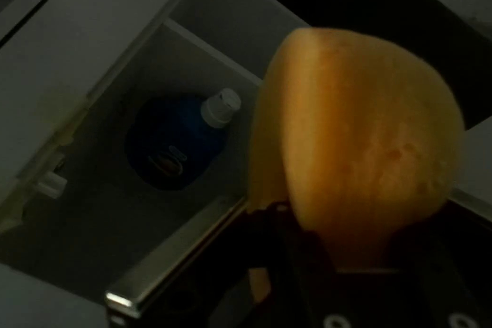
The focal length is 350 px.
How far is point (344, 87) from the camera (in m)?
0.100
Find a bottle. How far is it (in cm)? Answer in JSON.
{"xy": [176, 134], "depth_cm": 27.3}
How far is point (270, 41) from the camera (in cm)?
32.7
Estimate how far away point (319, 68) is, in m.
0.103
